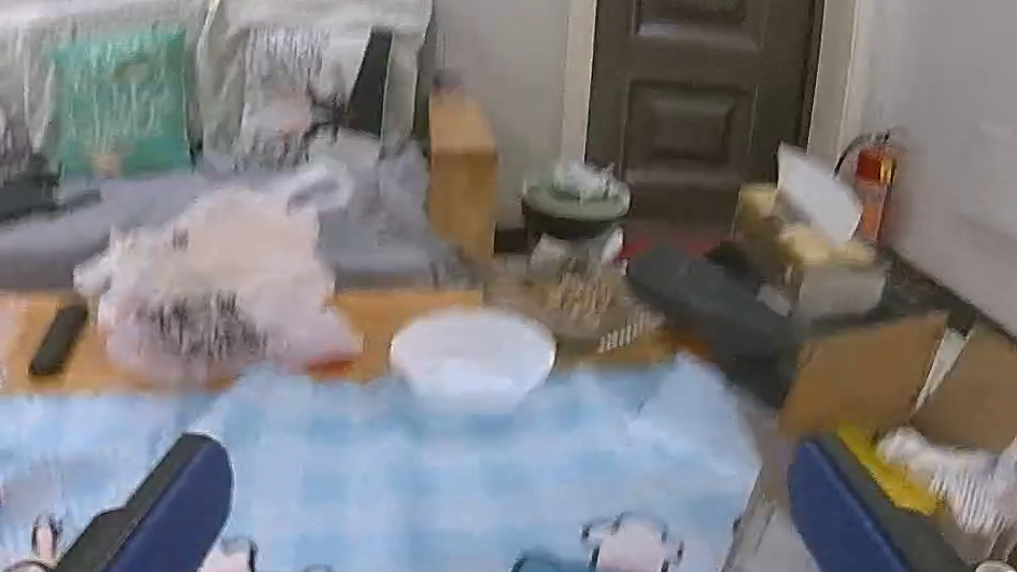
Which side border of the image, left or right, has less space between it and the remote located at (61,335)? left
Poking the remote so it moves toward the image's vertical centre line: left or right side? left
